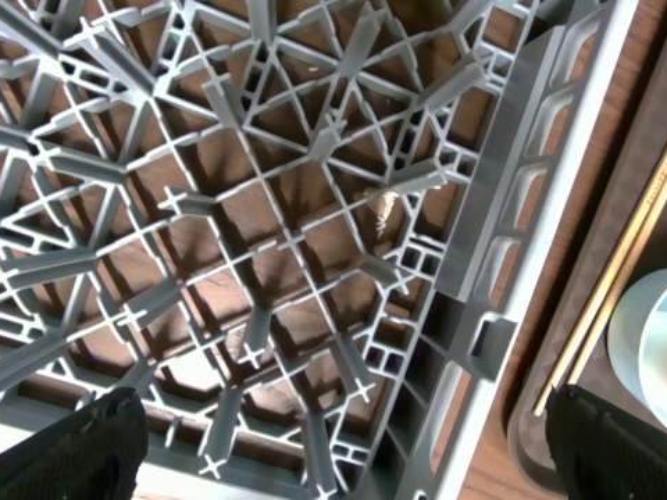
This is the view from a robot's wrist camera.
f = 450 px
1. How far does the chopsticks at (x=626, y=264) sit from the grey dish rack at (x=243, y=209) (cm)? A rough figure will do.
about 27 centimetres
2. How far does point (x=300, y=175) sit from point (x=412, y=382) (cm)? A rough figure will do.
about 15 centimetres
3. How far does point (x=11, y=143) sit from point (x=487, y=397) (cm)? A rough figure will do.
about 28 centimetres
